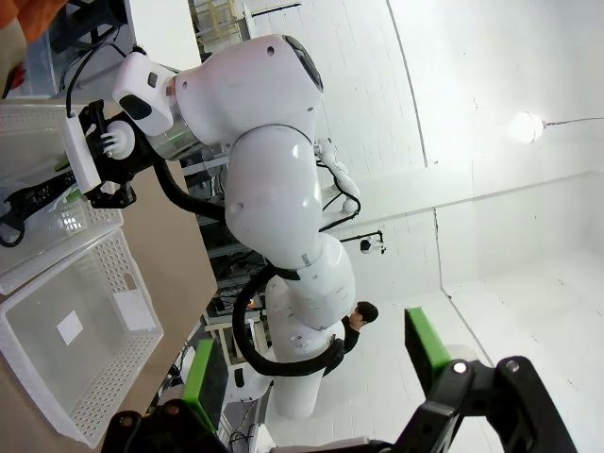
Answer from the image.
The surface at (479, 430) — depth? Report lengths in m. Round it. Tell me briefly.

1.9 metres or so.

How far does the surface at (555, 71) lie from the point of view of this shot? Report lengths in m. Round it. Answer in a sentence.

Its depth is about 3.1 metres.

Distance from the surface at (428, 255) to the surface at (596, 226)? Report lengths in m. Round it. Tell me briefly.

About 2.7 metres, straight-line.

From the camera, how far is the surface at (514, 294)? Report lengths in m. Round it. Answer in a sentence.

It's roughly 3.6 metres from the lens.

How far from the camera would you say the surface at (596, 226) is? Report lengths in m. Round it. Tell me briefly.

3.6 metres, roughly.

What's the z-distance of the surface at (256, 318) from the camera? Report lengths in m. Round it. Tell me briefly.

Roughly 2.8 metres.

